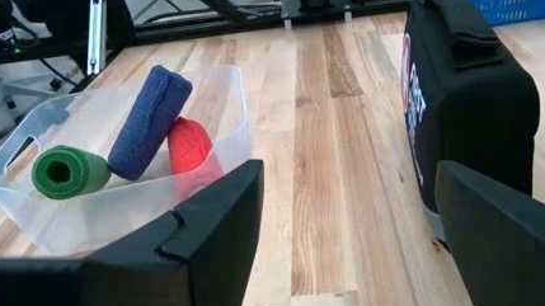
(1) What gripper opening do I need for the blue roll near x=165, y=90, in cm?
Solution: 3.7 cm
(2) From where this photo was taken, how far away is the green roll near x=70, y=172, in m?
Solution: 0.296 m
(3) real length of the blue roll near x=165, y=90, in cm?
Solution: 10.3 cm
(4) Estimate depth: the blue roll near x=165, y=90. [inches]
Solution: 14.7 in
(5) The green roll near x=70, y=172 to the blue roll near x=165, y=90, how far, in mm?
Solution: 108 mm
